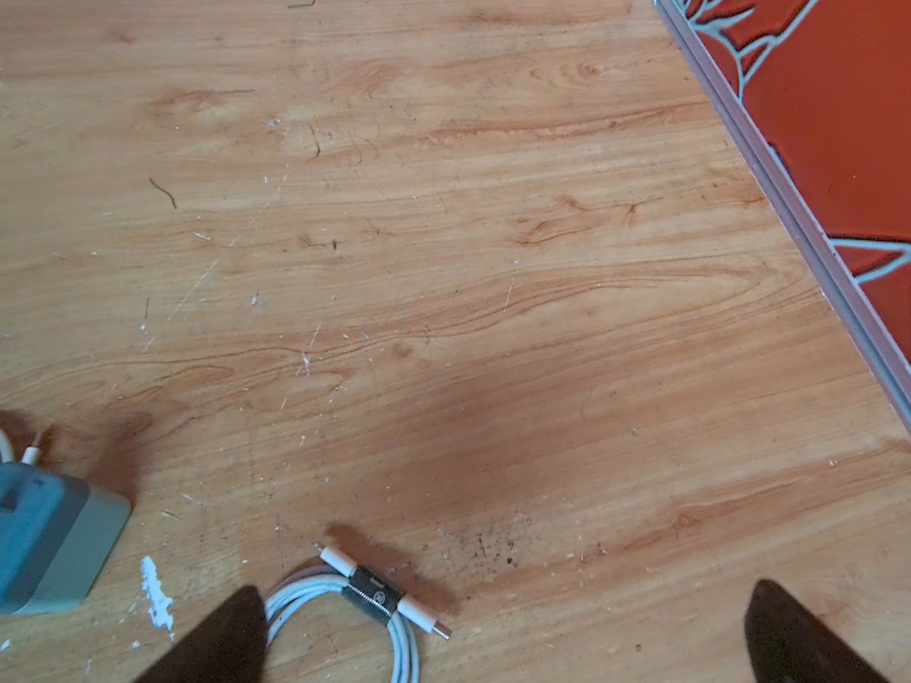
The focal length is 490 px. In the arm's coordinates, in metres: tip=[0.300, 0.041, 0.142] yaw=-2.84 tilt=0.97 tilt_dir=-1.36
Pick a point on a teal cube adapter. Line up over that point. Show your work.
Teal cube adapter: pixel (28, 546)
Spot straight below the gripper: (473, 615)
Error right in the image: about -0.150 m
Error up in the image: about 0.017 m
Image right, in the arm's axes = (cos(yaw), sin(yaw)) = (cos(-2.84), sin(-2.84)) = (-0.955, -0.297)
Image up, in the arm's axes = (-sin(yaw), cos(yaw)) = (0.297, -0.955)
Move = error right * image right + error up * image up = -0.150 * (-0.955, -0.297) + 0.017 * (0.297, -0.955) = (0.148, 0.028) m
Target = tip + move = (0.300, 0.041) + (0.148, 0.028) = (0.448, 0.069) m
Distance to move = sqrt(0.148^2 + 0.028^2) = 0.151 m
Lined up to begin with (within 0.02 m)? 0.151 >= 0.02, so no
